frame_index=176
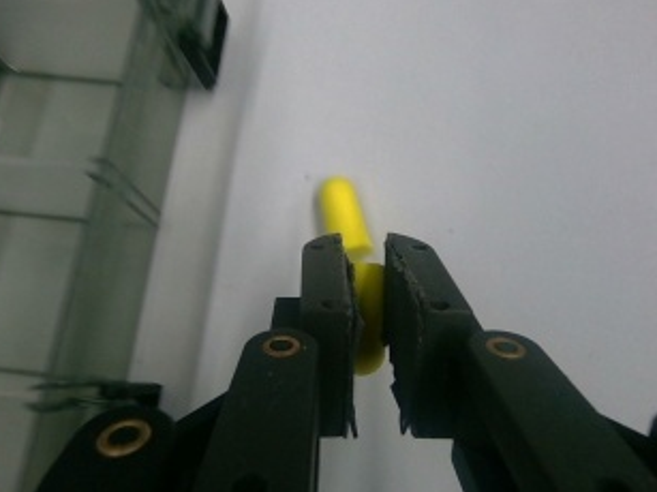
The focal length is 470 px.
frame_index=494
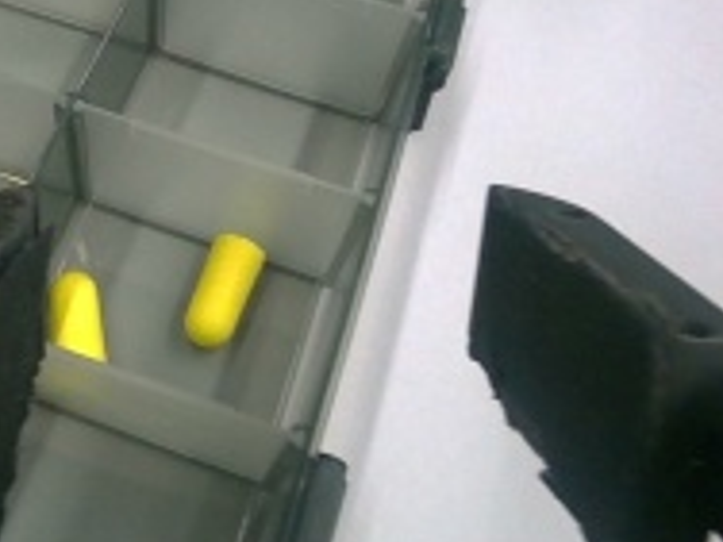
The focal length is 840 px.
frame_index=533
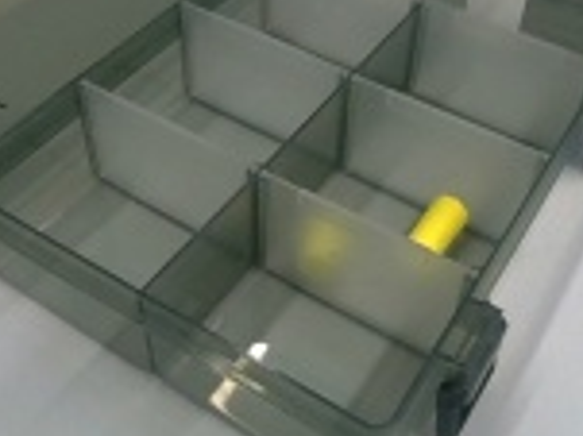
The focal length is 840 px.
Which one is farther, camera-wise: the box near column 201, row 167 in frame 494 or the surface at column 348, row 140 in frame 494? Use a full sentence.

Comparing the surface at column 348, row 140 in frame 494 and the box near column 201, row 167 in frame 494, the more distant object is the surface at column 348, row 140 in frame 494.

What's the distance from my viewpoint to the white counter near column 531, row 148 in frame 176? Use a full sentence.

Relative to the camera, the white counter near column 531, row 148 in frame 176 sits at a depth of 15.0 cm.

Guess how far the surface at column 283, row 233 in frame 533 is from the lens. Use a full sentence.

The depth of the surface at column 283, row 233 in frame 533 is 23.4 cm.

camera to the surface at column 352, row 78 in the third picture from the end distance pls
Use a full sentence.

Seen from the camera, the surface at column 352, row 78 in the third picture from the end lies at a depth of 15.6 cm.

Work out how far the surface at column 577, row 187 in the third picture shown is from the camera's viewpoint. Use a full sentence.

The camera sees the surface at column 577, row 187 in the third picture shown at a depth of 28.2 cm.

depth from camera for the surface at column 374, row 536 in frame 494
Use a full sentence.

The distance between the camera and the surface at column 374, row 536 in frame 494 comes out to 18.3 cm.

